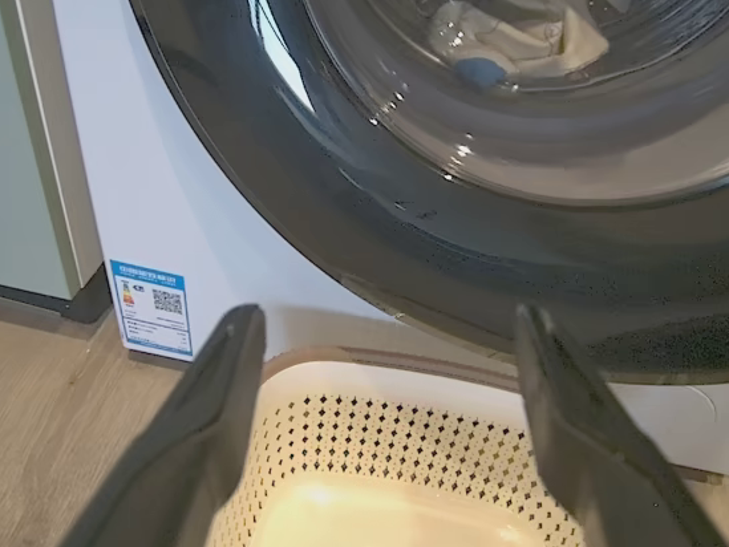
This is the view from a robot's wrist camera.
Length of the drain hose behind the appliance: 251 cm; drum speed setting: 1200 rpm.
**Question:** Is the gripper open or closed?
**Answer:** The gripper is open, with its two fingers spread well apart.

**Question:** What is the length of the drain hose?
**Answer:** 251 cm.

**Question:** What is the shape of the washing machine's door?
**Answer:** The door of the washing machine is round.

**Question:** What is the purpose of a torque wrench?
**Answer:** A torque wrench is used to tighten a fastener to a specified torque.

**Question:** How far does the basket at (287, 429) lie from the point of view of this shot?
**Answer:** 0.532 meters

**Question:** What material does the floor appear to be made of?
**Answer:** The floor appears to be made of wood or a wood-effect laminate.

